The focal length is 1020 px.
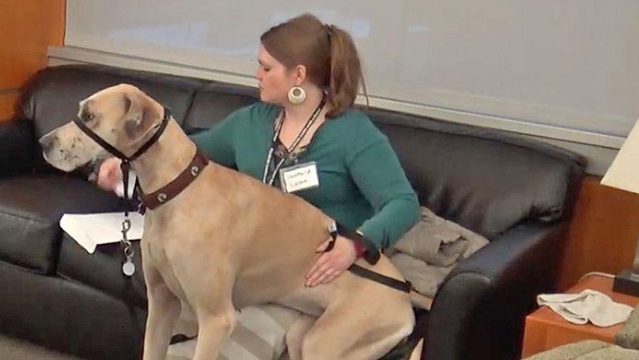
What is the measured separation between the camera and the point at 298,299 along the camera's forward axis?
7.41 ft

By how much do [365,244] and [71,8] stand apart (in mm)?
2118

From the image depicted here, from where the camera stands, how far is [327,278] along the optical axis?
2.25m

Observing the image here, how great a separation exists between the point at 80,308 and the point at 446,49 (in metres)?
1.35

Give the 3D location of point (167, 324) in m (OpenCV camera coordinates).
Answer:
(-0.34, 0.33, 2.29)

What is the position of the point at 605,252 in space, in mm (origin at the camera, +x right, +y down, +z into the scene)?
(837, 211, 2975)

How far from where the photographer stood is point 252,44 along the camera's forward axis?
3.57m

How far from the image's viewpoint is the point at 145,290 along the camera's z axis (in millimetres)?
2652

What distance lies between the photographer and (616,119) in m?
2.96

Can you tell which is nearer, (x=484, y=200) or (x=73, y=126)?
(x=73, y=126)

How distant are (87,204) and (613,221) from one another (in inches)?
60.8

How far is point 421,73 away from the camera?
10.6ft

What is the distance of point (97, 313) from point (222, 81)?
3.54 ft

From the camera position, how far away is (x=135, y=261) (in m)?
2.67

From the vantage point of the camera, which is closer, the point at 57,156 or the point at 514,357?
the point at 57,156

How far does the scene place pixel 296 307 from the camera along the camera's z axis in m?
2.28

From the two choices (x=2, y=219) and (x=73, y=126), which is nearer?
(x=73, y=126)

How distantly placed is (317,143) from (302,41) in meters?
0.25

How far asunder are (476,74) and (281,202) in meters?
1.14

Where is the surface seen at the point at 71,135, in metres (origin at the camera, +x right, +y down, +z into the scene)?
(-0.49, -0.09, 1.99)

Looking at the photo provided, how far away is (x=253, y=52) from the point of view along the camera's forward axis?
11.7 feet
